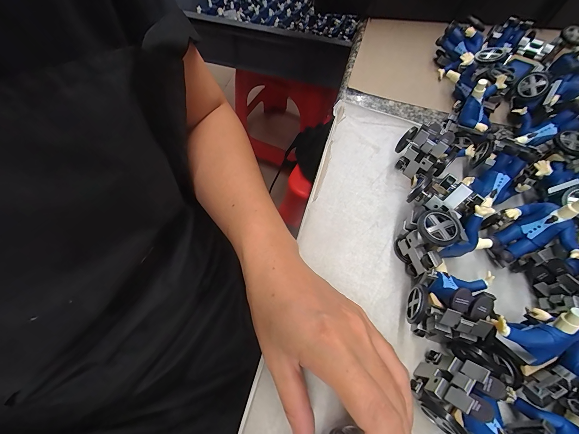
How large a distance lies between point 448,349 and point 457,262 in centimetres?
7.1

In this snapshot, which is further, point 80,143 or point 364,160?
point 364,160

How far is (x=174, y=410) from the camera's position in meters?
0.253

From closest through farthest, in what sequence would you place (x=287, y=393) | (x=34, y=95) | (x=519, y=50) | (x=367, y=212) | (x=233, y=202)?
(x=34, y=95)
(x=287, y=393)
(x=233, y=202)
(x=367, y=212)
(x=519, y=50)

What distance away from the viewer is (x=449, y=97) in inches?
12.94

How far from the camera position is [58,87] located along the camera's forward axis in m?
0.132

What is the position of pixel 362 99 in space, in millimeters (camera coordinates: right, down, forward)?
(85, -138, 320)

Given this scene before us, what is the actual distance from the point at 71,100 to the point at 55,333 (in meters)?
0.128

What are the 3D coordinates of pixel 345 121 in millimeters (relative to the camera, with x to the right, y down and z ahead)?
(62, -105, 301)

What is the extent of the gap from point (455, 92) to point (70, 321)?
411 millimetres

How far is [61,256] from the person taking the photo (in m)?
0.150

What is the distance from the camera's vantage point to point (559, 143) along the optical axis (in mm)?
238

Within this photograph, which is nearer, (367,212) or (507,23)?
(367,212)

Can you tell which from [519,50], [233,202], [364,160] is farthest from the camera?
[519,50]

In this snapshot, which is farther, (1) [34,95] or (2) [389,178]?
(2) [389,178]

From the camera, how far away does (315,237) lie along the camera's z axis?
234mm

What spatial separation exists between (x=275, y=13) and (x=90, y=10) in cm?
78.8

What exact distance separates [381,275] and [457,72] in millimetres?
254

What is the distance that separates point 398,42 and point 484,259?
31.6 cm

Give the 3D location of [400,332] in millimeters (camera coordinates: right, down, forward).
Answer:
(81, 84, 199)

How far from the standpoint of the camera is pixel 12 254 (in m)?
0.134

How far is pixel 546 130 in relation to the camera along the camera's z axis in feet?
0.890

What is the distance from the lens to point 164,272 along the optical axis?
0.776ft
